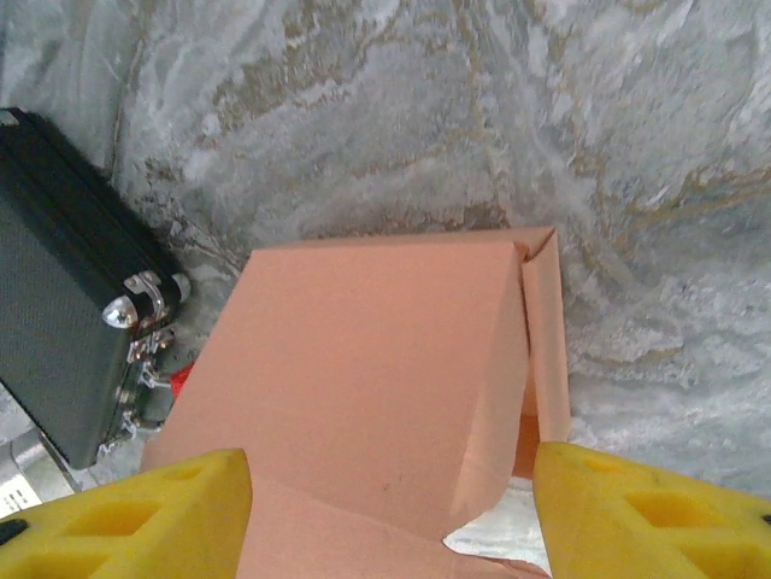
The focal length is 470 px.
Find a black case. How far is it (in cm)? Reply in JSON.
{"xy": [92, 292], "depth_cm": 30.9}
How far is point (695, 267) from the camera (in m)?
0.179
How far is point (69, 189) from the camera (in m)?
0.336
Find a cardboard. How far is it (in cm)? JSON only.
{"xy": [374, 367], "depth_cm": 17.1}
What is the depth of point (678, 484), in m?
0.072
